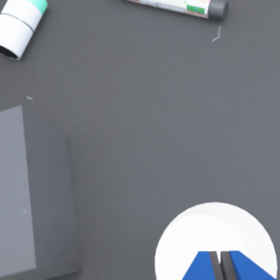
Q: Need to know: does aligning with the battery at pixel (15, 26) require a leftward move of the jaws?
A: Yes
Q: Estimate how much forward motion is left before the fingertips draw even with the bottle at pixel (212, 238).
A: 3.3 cm
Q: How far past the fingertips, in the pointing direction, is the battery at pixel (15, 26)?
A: 22.3 cm
